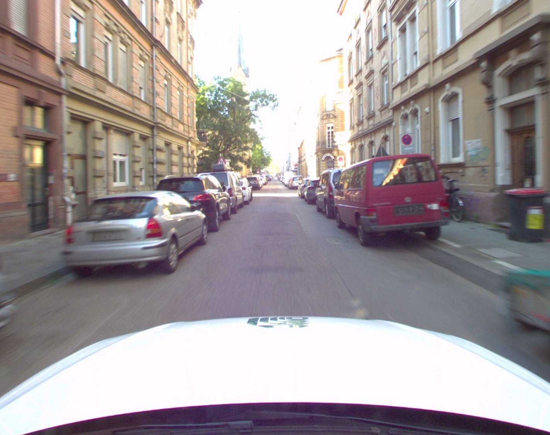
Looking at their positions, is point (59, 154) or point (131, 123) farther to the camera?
point (131, 123)

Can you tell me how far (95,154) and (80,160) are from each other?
1.76 ft

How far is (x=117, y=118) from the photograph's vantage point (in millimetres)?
14568

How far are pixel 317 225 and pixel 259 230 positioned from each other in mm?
2107

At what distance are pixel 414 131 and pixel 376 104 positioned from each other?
6018mm

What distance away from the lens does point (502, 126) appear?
9.48 metres

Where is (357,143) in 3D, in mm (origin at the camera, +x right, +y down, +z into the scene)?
(5739, -5195, 25924)

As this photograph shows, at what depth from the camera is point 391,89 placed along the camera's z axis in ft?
57.7

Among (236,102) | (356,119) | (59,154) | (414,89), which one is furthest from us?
(236,102)

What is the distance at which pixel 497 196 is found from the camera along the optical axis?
9.69 m

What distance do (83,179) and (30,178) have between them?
2.79m

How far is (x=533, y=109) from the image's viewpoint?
8.56 meters

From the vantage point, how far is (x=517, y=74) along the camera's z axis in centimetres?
926

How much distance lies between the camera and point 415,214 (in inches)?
310

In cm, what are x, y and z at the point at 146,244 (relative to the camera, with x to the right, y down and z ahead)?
(-198, 39, 582)

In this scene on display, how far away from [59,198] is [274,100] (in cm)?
3214

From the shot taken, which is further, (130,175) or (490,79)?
(130,175)

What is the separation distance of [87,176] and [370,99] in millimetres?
16527

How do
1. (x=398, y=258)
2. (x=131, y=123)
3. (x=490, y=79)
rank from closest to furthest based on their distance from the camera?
(x=398, y=258)
(x=490, y=79)
(x=131, y=123)

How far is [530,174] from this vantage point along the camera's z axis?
8966 millimetres

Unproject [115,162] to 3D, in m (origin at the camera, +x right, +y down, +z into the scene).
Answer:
(-6.62, -2.27, 15.33)

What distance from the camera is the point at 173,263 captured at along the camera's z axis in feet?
20.6
